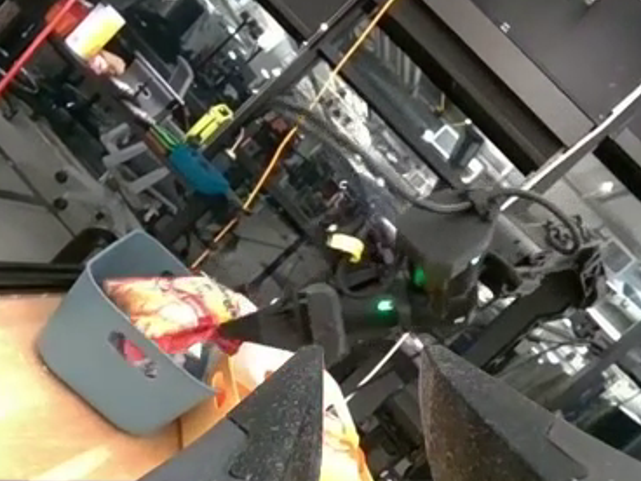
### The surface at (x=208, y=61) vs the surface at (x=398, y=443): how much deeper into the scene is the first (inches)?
110.9

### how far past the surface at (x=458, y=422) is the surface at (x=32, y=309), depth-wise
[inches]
15.6

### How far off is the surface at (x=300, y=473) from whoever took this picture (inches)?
2.7

